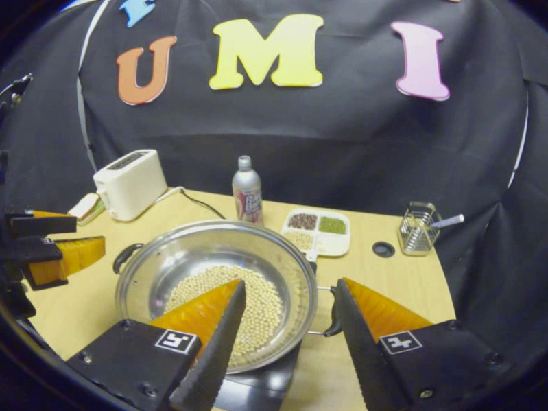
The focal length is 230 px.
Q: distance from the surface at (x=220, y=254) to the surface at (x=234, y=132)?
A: 46.1 cm
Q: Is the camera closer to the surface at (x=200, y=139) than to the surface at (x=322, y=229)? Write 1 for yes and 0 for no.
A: 0
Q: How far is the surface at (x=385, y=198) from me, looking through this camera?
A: 62.5 cm
